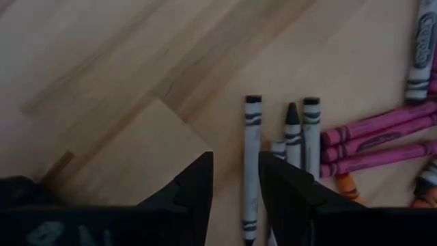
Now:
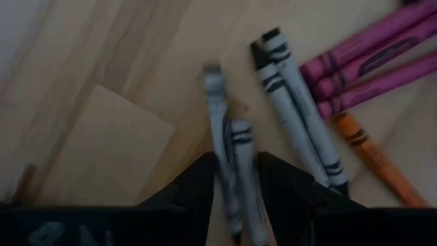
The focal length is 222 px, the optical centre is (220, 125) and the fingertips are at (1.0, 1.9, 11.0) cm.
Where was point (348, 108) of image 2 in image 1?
[344, 173]
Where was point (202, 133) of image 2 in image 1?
[232, 161]
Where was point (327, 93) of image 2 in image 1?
[331, 158]
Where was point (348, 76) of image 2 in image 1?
[348, 149]
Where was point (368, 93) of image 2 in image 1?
[356, 166]
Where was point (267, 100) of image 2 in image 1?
[285, 149]
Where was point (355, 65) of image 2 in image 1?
[356, 143]
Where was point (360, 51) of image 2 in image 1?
[365, 132]
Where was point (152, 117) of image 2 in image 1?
[195, 138]
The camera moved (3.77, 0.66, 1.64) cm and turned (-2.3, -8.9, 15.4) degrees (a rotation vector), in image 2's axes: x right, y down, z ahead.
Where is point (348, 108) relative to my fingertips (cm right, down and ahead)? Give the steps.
In image 1: (344, 173)
Lens distortion: small
Corrected for the turn = (344, 173) rotated by (2.3, 8.9, -15.4) degrees = (401, 126)
Shift in x = 401 - 348 = 53 px
Pixels from centre = 401 - 220 = 181 px
Depth = (focal length * move right - pixels from centre * move ahead) / shift = (222 * 3.77 - 181 * 1.64) / 53 = (836.94 - 296.84) / 53 = 540.1 / 53 = 10.2 cm
Right of the camera = (x - centre x) * depth / focal length = (348 - 220) * 10.2 / 222 = 5.9 cm
Down from the camera = (y - centre y) * depth / focal length = (108 - 125) * 10.2 / 222 = -0.8 cm
From the fingertips = (right, down, depth) - fingertips = (5.9, -0.8, 10.2) - (1.0, 1.9, 11.0) = (4.9, -2.7, -0.8) cm
Between the fingers? no
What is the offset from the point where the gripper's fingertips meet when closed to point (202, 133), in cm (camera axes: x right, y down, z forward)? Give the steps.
In image 1: (232, 161)
Lens distortion: small
Corrected for the turn = (232, 161) rotated by (2.3, 8.9, -15.4) degrees = (275, 144)
Shift in x = 275 - 202 = 73 px
Pixels from centre = 275 - 220 = 55 px
Depth = (focal length * move right - pixels from centre * move ahead) / shift = (222 * 3.77 - 55 * 1.64) / 73 = (836.94 - 90.2) / 73 = 746.74 / 73 = 10.2 cm
Right of the camera = (x - centre x) * depth / focal length = (202 - 220) * 10.2 / 222 = -0.8 cm
Down from the camera = (y - centre y) * depth / focal length = (133 - 125) * 10.2 / 222 = 0.4 cm
From the fingertips = (right, down, depth) - fingertips = (-0.8, 0.4, 10.2) - (1.0, 1.9, 11.0) = (-1.8, -1.5, -0.8) cm
Between the fingers? maybe
